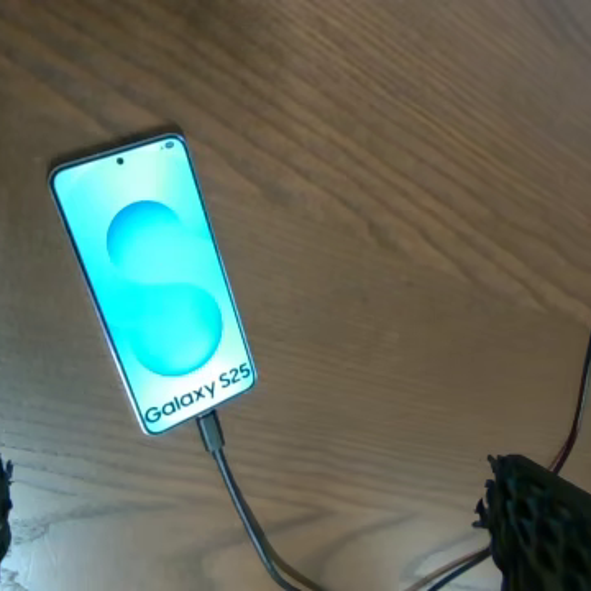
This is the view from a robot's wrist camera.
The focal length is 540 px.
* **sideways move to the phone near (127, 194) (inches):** left by 2
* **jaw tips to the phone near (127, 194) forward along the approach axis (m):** 0.18
